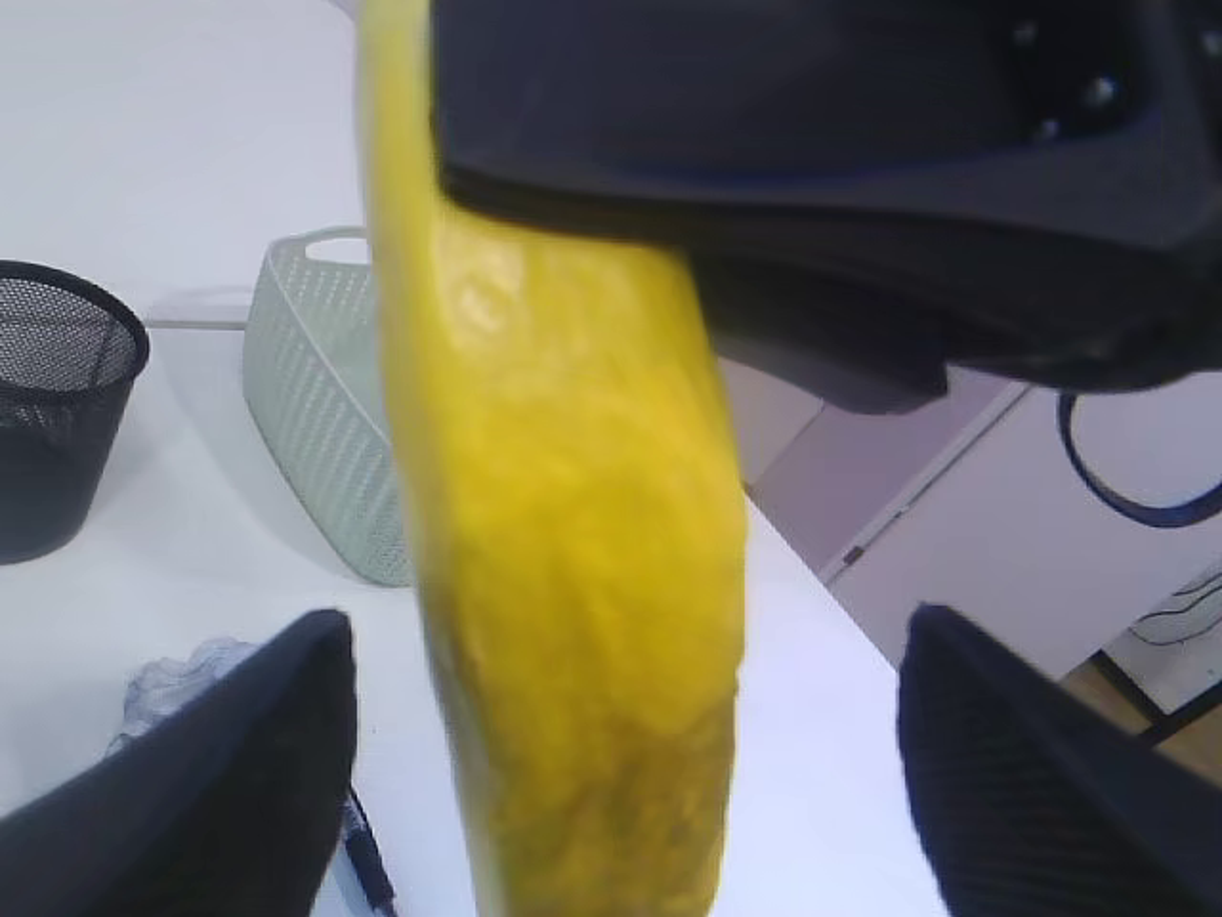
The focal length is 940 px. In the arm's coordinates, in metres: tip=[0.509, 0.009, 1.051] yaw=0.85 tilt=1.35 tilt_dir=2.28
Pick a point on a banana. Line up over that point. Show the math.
Banana: at (575, 575)
Spot straight below the gripper: (629, 675)
Gap right in the image ≈ -0.023 m
Gap up in the image ≈ -0.015 m (measured parallel to the ground, though from here the point appears above the landing spot)
Image right, in the arm's axes = (cos(yaw), sin(yaw)) = (cos(0.85), sin(0.85)) = (0.660, 0.751)
Image up, in the arm's axes = (-sin(yaw), cos(yaw)) = (-0.751, 0.660)
Move = gap right × image right + gap up × image up = -0.023 × (0.660, 0.751) + (-0.015) × (-0.751, 0.660) = (-0.004, -0.027) m
Goal = tip + move = (0.509, 0.009) + (-0.004, -0.027) = (0.505, -0.018) m
Length of the move = √((-0.004)² + (-0.027)²) = 0.027 m
Lined up before the move (within 0.02 m)? 0.027 ≥ 0.02, so no
